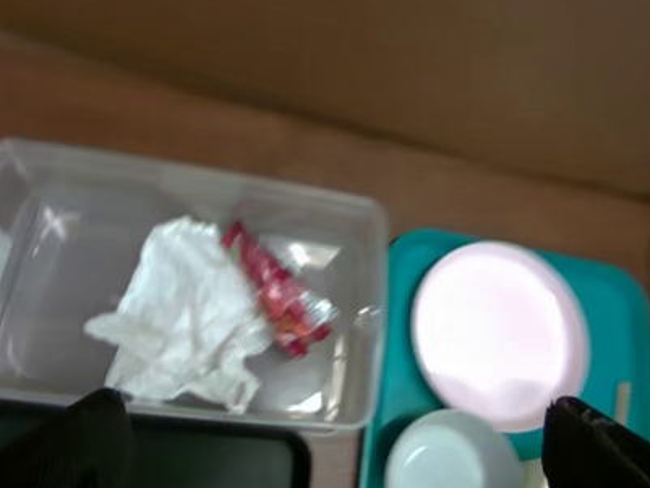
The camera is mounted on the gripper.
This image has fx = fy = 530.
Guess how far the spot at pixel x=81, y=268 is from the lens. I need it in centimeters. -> 48.3 cm
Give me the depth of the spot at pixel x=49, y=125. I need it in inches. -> 20.7 in
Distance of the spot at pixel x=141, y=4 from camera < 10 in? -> No
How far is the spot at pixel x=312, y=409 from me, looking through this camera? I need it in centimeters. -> 48.2 cm
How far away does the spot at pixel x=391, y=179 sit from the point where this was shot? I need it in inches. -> 22.8 in
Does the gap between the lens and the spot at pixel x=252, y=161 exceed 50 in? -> No
